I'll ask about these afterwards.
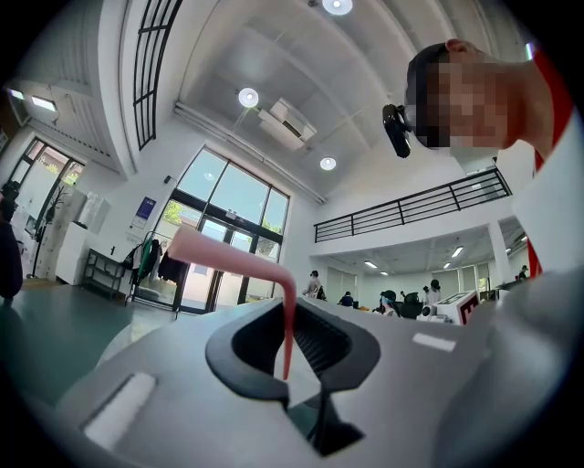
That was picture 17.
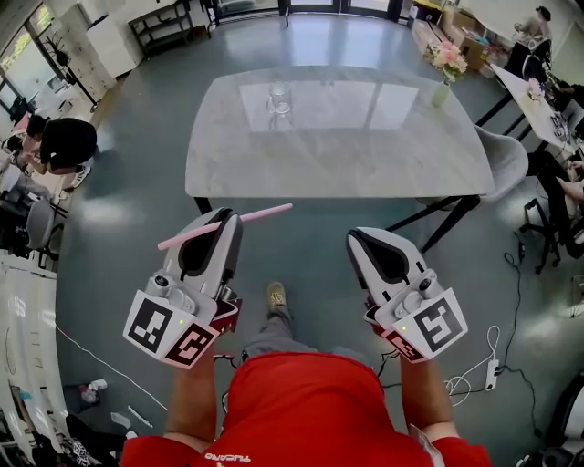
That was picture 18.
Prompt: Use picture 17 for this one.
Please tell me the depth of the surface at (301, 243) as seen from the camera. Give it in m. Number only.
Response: 4.8

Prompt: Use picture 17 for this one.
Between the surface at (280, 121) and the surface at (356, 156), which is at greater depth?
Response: surface at (356, 156)

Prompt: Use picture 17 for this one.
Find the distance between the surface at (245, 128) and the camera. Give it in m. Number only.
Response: 4.0

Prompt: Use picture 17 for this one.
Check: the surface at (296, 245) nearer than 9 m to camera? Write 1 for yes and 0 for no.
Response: 1

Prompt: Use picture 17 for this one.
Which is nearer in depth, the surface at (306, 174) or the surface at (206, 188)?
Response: surface at (206, 188)

